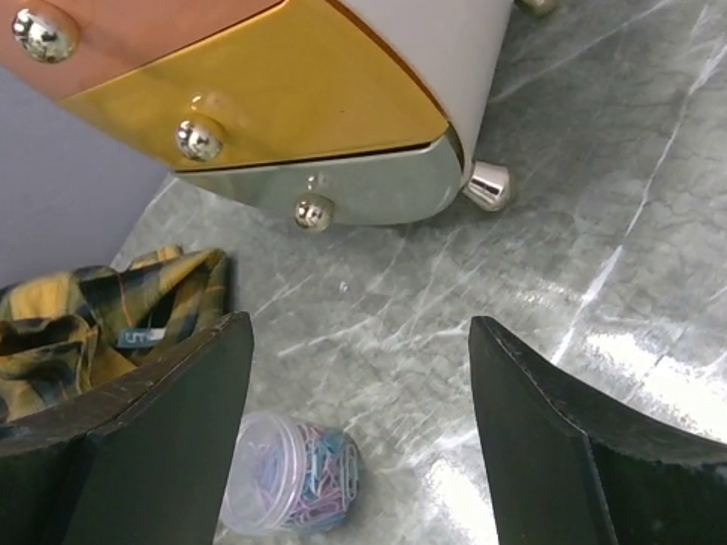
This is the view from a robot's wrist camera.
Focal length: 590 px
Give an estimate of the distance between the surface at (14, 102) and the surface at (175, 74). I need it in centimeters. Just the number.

43.2

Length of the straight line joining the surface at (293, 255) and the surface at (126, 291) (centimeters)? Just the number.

15.2

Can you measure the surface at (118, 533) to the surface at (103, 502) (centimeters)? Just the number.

0.7

